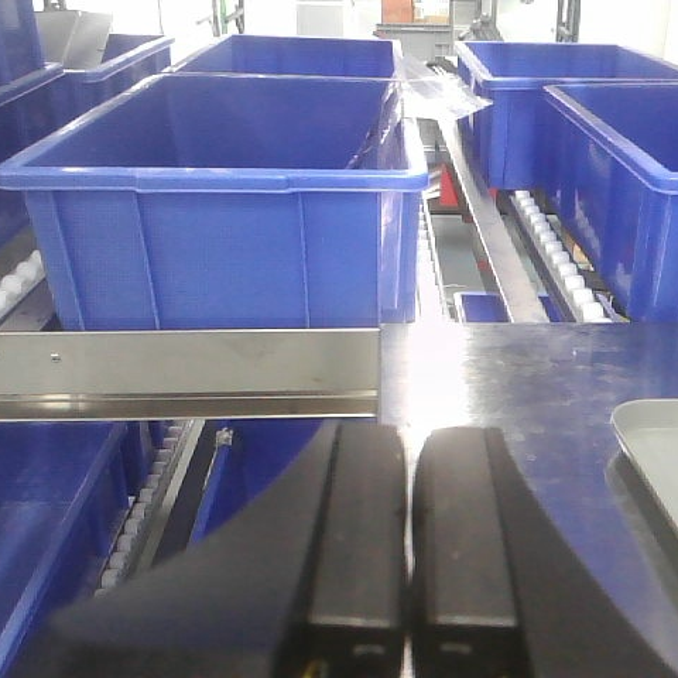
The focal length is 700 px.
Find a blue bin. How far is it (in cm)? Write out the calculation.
Position in the image: (206, 201)
Edge pixels: (27, 202), (420, 198)
Apparent size = √((420 - 27)² + (202 - 198)²) = 393 px
Real size ≈ 32.0 cm
Depth = focal length × real size / apparent size = 700 × 32.0 / 393 = 57.0 cm
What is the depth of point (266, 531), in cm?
8.3
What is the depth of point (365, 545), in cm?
8.4
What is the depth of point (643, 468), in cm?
38.4
